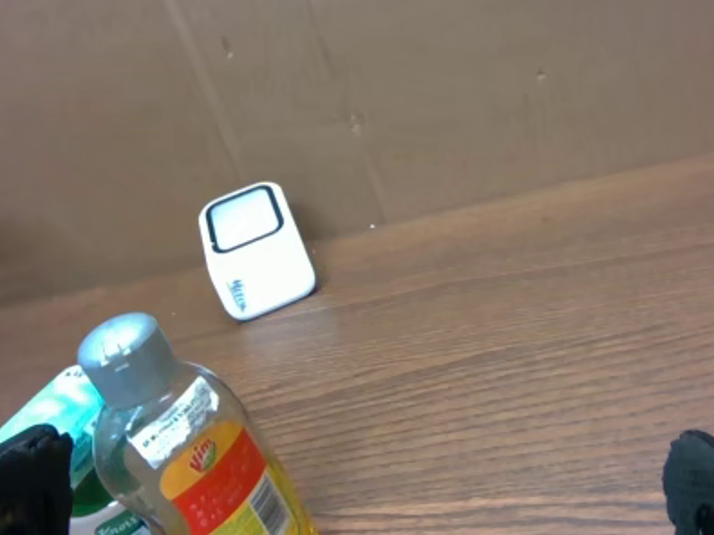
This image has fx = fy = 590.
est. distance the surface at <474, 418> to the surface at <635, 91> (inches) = 14.4
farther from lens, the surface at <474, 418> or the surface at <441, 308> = surface at <441, 308>
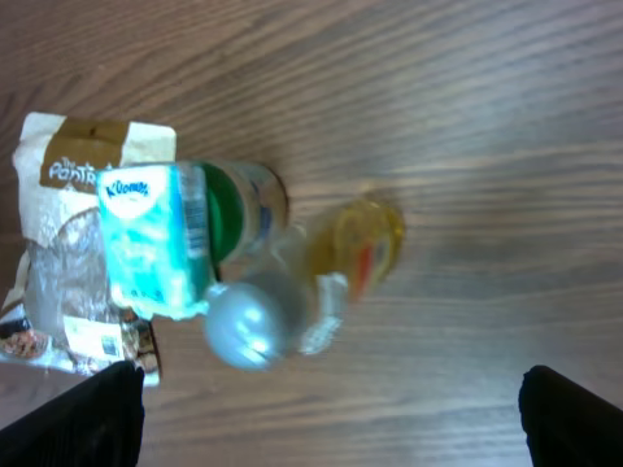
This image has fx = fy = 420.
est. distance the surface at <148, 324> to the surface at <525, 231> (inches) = 12.3
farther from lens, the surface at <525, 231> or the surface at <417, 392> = surface at <417, 392>
